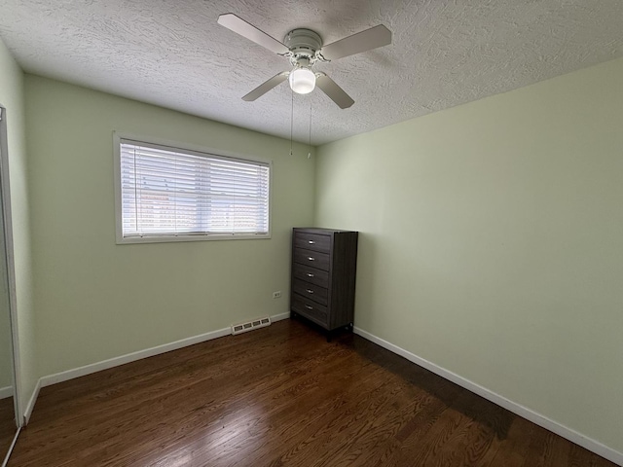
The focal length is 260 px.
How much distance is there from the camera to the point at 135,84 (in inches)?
77.4

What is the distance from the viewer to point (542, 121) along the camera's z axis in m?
1.77

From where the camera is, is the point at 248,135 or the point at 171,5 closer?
the point at 171,5

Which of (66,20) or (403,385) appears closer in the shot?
(66,20)

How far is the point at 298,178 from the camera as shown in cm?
346

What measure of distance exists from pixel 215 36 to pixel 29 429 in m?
2.65

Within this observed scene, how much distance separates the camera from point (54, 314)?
203 cm

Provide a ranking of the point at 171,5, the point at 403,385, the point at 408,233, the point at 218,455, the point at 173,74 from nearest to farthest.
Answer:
the point at 171,5 < the point at 218,455 < the point at 173,74 < the point at 403,385 < the point at 408,233

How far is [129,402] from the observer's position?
1.89 metres

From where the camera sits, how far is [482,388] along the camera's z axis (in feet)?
6.82

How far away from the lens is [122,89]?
205cm

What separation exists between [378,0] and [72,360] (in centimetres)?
325

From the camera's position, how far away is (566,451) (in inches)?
63.0

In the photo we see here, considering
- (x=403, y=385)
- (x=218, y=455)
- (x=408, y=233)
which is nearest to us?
(x=218, y=455)

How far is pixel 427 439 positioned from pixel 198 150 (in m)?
3.07

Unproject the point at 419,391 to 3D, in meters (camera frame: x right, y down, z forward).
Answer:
(0.89, 1.30, 2.11)

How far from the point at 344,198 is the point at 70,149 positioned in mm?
2625

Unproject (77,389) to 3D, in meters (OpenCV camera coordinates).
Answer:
(-1.83, 1.22, 2.00)

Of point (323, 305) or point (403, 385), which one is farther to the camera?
point (323, 305)

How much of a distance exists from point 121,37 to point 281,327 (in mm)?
2979

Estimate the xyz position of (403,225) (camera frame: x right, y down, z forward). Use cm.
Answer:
(94, -8, 263)

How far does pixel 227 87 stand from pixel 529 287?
2.70 metres

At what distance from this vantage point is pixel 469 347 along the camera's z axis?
215cm
